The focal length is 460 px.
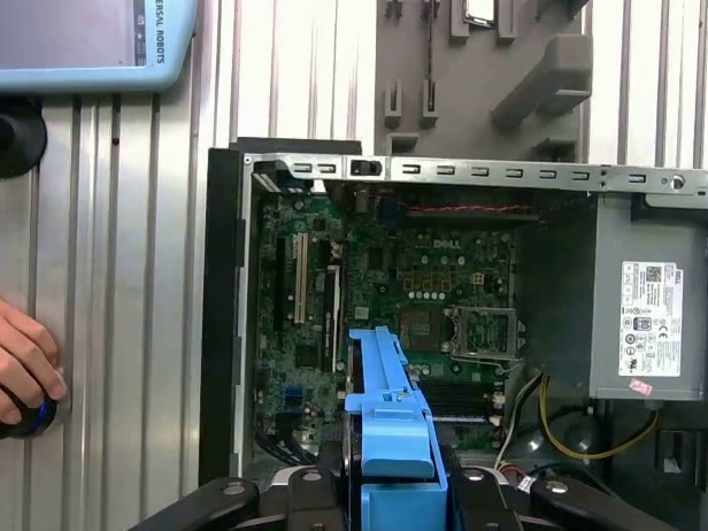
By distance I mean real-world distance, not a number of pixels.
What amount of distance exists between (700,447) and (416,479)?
296 mm

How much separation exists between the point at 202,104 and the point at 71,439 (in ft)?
1.204

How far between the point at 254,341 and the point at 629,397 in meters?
0.294

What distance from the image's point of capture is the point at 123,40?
1.414 ft

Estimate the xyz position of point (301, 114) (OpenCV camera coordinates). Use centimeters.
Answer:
(-5.3, -15.3, 46.4)

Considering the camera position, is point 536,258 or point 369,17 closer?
point 536,258

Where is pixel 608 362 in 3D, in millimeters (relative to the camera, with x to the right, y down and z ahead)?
(172, 66, 304)

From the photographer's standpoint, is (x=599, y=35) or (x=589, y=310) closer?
(x=589, y=310)

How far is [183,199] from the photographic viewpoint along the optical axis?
18.18 inches

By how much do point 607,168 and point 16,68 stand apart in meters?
0.521

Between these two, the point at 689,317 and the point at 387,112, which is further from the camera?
the point at 387,112

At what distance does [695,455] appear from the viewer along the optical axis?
304 millimetres

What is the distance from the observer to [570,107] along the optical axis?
0.445 m

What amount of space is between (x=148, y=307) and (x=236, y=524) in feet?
1.328

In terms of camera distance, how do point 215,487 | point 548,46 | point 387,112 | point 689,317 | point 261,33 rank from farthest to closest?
point 261,33
point 387,112
point 548,46
point 689,317
point 215,487

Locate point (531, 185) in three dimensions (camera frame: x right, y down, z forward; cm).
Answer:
(11.3, -5.1, 29.1)

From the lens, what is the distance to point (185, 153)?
1.517ft

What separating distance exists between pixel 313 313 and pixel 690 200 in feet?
1.018

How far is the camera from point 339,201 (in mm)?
431

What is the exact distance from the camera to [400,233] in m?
0.445

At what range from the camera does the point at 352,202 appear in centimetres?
42.8

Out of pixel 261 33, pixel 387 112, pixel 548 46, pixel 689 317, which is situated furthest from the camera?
pixel 261 33

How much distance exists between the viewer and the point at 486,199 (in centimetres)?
30.3
